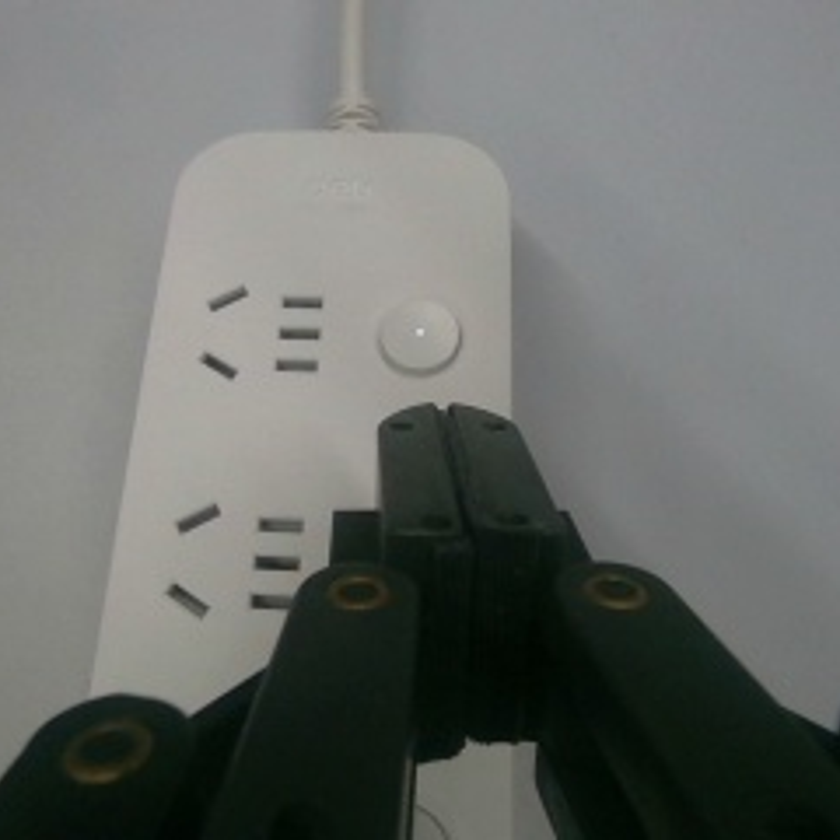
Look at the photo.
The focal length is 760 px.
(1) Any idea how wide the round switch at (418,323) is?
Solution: The round switch at (418,323) is roughly 1.5 centimetres across.
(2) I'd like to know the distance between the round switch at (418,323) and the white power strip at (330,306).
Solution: A string stretched from the round switch at (418,323) to the white power strip at (330,306) would measure 1.7 centimetres.
